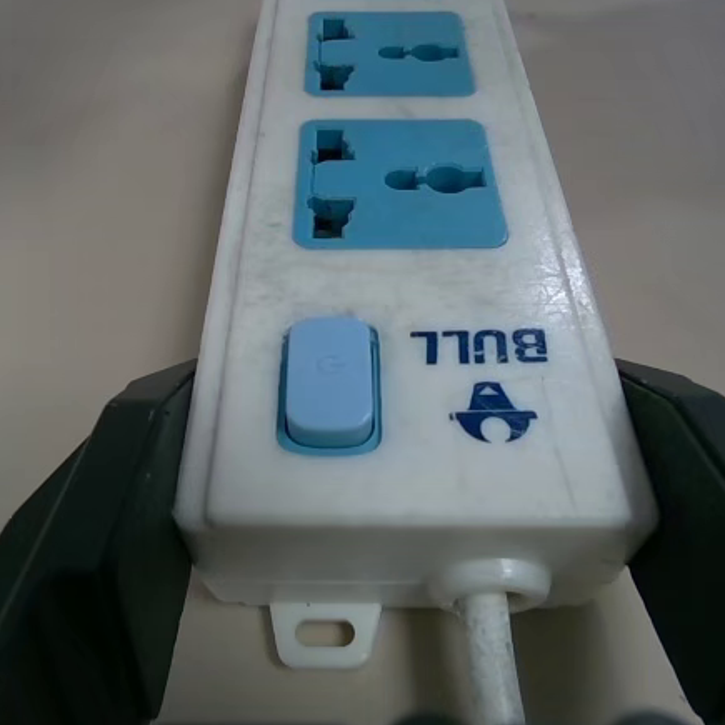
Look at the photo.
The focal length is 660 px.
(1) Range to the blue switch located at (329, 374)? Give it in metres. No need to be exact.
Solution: 0.08
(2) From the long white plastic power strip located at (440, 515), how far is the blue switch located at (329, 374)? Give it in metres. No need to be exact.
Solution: 0.02
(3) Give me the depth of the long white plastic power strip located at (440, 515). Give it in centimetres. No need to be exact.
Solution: 7
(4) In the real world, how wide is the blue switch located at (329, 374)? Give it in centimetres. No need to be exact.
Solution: 1
